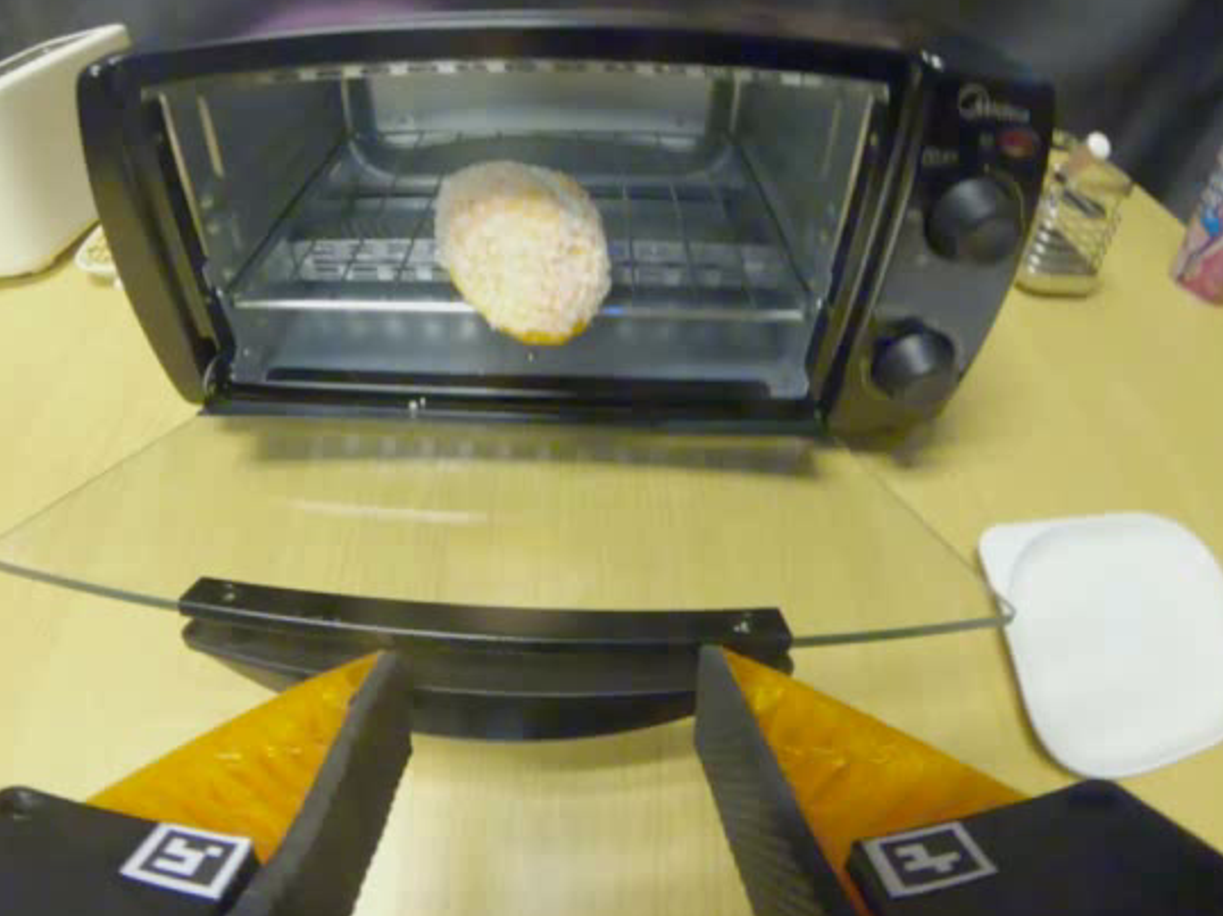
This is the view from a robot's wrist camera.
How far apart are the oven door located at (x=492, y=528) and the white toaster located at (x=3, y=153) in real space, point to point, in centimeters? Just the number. 43
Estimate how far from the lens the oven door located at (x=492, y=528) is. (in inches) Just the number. 11
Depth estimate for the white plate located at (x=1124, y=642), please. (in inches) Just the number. 9
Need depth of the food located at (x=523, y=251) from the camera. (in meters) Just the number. 0.24
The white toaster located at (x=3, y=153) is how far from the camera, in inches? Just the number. 14
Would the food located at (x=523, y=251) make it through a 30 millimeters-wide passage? No
